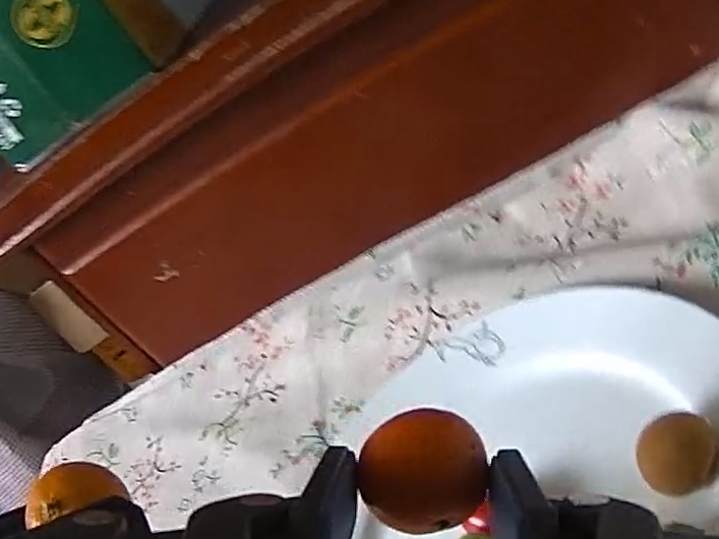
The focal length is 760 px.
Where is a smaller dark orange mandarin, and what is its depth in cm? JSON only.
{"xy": [422, 470], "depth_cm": 13.7}
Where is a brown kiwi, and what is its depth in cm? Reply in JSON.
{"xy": [678, 454], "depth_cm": 23.3}
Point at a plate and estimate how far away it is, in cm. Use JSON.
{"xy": [590, 357], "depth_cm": 30.1}
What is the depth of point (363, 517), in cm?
30.9
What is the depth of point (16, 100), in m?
0.338
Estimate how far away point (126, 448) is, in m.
0.458
